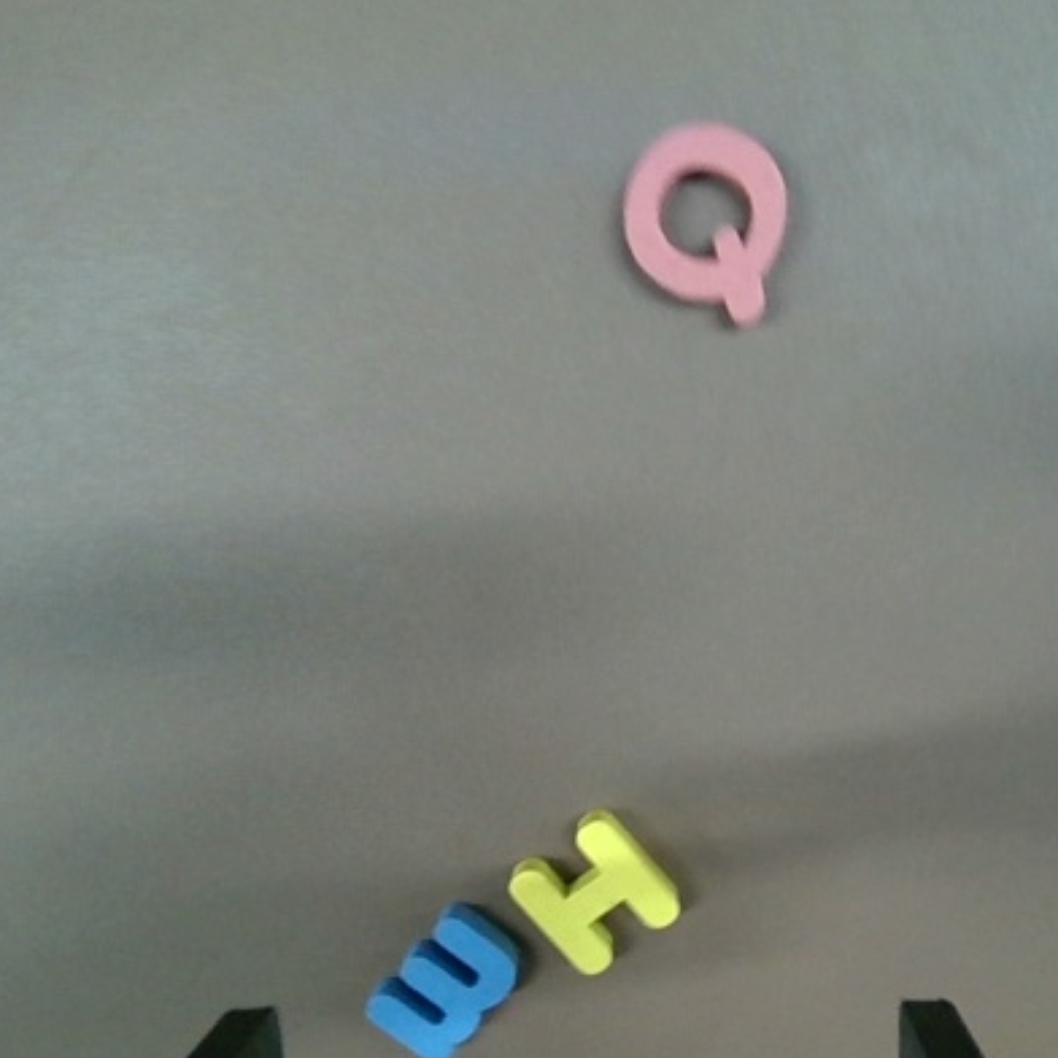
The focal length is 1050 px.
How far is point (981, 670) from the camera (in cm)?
23.8
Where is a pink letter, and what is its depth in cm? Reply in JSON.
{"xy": [694, 149], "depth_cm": 20.4}
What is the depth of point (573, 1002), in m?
0.260
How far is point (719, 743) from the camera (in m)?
0.243
